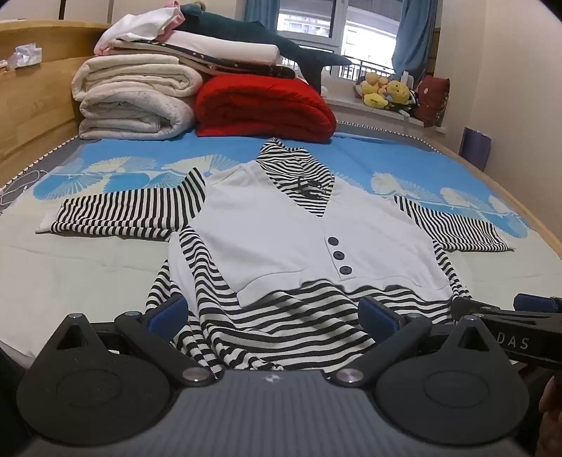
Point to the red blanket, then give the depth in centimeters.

(263, 105), 92.1 cm

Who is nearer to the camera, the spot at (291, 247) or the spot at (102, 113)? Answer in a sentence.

The spot at (291, 247) is in front.

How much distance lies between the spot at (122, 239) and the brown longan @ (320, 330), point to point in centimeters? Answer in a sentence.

I'd need a view that shows the brown longan, and this one doesn't.

